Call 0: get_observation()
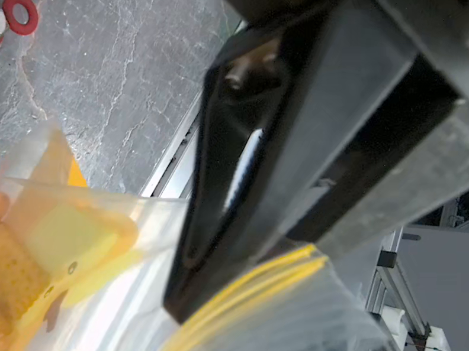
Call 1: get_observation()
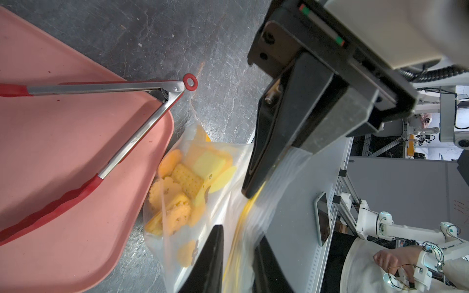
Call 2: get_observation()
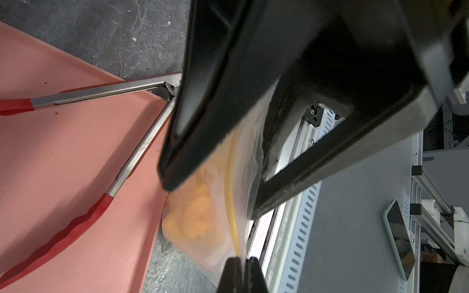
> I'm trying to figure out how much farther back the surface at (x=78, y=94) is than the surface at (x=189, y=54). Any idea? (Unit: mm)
125 mm
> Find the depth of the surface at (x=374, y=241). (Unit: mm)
506 mm
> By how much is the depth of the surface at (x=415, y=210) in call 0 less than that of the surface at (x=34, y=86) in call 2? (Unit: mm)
98 mm
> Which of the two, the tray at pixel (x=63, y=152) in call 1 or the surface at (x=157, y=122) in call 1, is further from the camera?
the surface at (x=157, y=122) in call 1
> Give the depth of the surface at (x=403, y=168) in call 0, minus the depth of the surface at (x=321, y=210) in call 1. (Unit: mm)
-453 mm
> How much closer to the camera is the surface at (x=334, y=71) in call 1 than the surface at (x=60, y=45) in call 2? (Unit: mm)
142 mm
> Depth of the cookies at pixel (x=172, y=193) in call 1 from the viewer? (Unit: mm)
200 mm
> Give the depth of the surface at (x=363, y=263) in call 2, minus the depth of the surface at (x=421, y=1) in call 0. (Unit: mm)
370 mm
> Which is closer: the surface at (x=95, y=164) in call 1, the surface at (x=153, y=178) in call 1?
the surface at (x=95, y=164) in call 1
